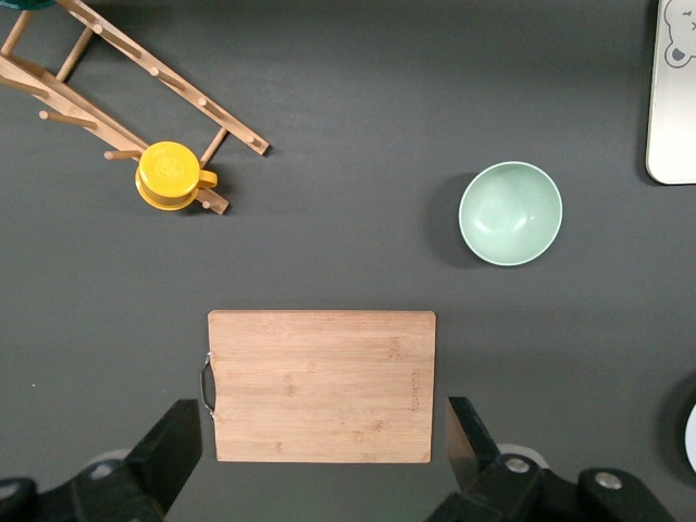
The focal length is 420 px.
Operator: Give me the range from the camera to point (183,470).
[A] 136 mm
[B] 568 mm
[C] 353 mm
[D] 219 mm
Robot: [A] 136 mm
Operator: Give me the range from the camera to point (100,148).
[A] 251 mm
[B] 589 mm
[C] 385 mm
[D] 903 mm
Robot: [B] 589 mm
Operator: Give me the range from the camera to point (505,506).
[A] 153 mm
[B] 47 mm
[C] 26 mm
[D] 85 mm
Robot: [D] 85 mm
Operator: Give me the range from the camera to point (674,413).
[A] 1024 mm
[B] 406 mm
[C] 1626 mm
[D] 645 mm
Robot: [D] 645 mm
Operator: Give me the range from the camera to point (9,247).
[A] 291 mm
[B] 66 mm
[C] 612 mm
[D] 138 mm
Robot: [C] 612 mm
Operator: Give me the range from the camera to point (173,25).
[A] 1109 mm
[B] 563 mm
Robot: [B] 563 mm
